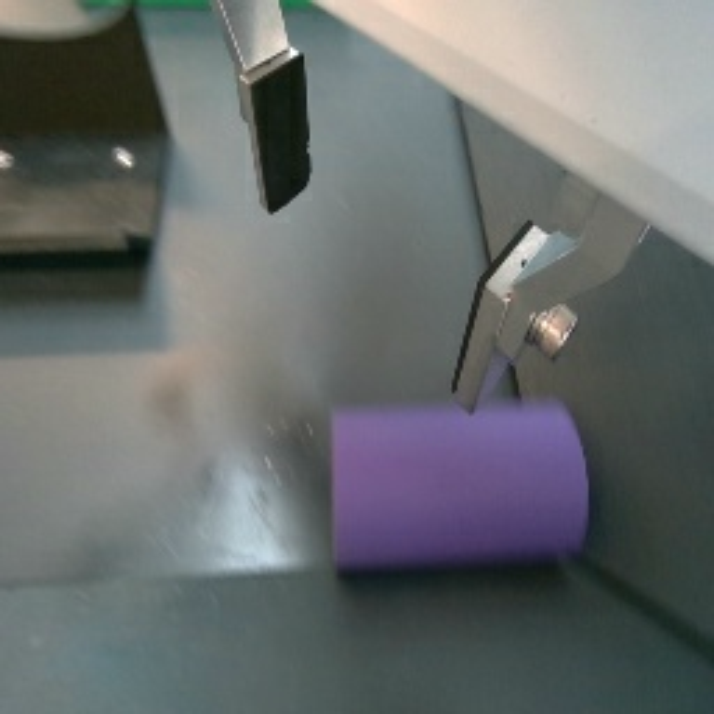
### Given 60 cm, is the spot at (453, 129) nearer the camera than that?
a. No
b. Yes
b. Yes

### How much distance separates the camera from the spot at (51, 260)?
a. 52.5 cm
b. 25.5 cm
b. 25.5 cm

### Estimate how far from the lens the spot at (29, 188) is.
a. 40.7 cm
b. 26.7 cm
b. 26.7 cm

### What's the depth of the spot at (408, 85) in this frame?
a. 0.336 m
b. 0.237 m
a. 0.336 m

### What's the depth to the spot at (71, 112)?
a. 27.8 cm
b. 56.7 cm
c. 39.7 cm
a. 27.8 cm

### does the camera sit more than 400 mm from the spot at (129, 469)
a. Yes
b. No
b. No

